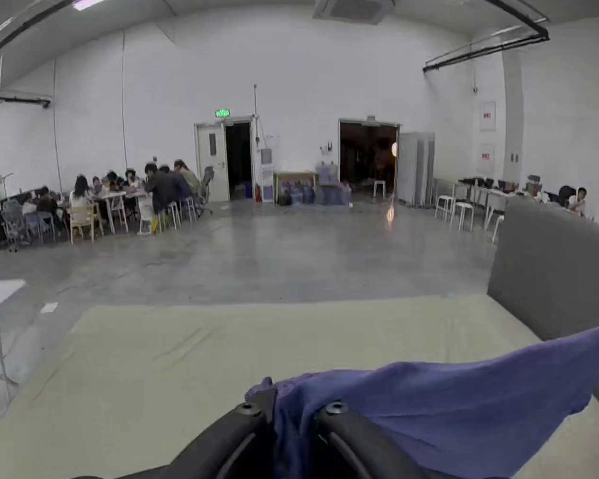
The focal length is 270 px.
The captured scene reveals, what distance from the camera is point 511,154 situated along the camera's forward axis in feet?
18.26

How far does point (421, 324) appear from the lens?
0.94 m

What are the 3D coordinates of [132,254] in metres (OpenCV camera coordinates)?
(-2.323, 0.149, 3.324)

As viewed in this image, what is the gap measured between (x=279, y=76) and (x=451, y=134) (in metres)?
4.91

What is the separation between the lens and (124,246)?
3.62 meters

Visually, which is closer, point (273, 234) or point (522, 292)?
point (522, 292)

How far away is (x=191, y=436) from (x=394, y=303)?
0.92 metres

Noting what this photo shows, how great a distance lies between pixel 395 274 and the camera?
2.76 meters

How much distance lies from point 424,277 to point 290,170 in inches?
185.76

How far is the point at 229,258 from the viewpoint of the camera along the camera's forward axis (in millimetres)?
3147

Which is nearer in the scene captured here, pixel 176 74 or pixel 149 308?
pixel 149 308

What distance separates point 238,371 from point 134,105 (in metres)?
7.37

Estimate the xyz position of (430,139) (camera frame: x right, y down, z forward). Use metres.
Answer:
(3.080, -2.425, 5.742)

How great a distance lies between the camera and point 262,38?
5530mm

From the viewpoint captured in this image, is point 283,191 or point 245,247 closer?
point 245,247

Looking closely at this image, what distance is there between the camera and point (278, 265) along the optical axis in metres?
2.97

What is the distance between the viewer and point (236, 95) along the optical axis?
5922 millimetres
